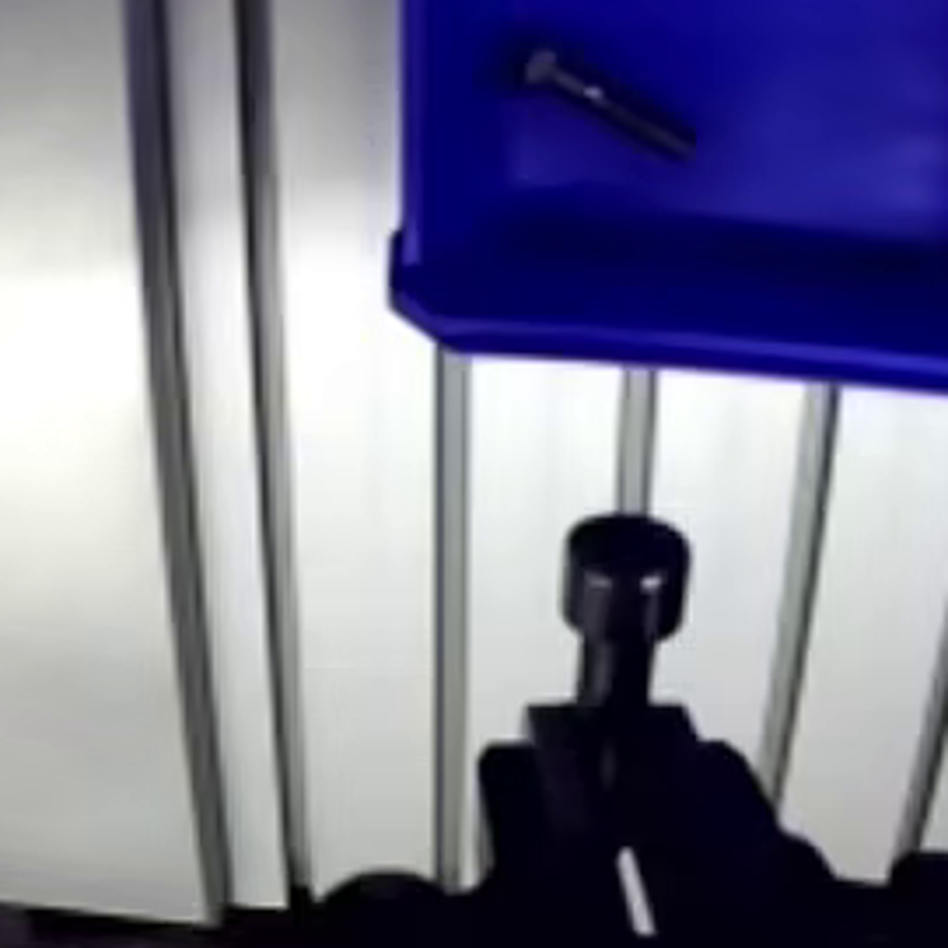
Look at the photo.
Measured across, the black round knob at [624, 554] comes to 0.6 inches.
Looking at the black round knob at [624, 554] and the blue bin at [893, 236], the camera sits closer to the black round knob.
